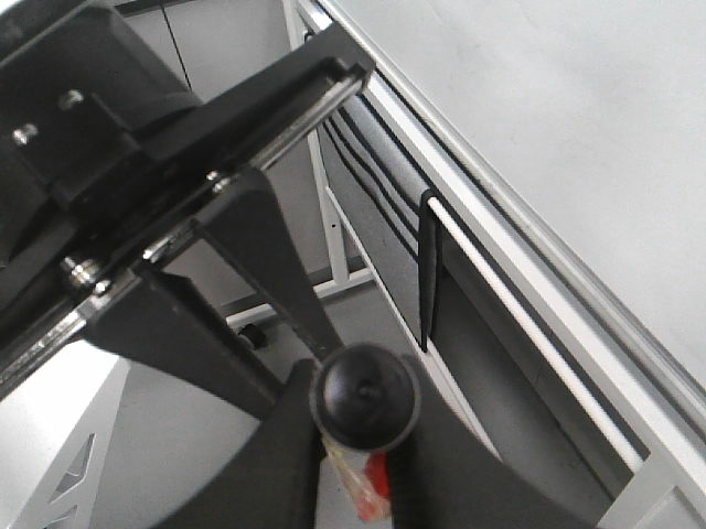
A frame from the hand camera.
> Report the vector from the camera to the white horizontal bar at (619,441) as three numbers in metres, with axes x right, y up, z forward.
(0.170, -0.122, 0.353)
